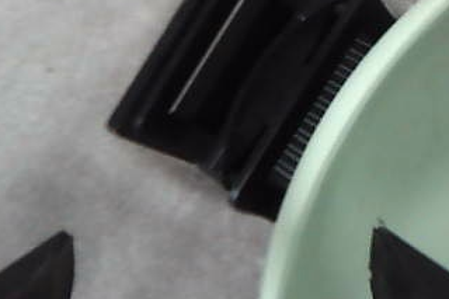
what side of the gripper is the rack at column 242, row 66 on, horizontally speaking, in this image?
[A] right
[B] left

[A] right

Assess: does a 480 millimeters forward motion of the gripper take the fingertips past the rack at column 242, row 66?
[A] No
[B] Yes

[B] Yes

